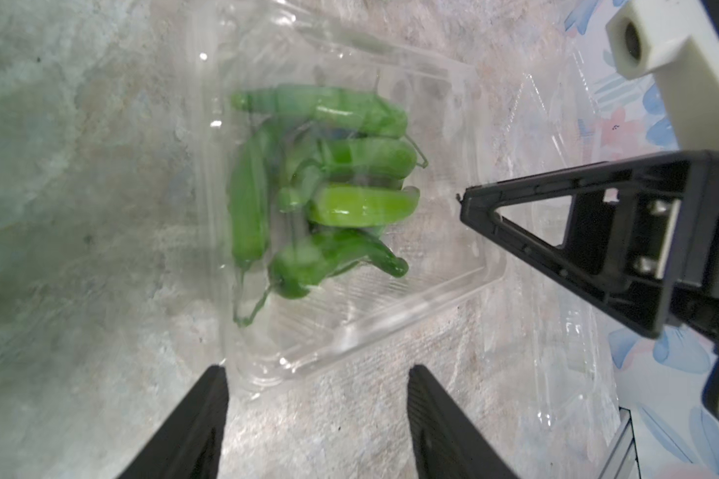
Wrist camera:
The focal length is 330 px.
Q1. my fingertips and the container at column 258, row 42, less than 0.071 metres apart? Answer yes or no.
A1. no

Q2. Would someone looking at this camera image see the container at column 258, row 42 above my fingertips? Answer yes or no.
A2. yes

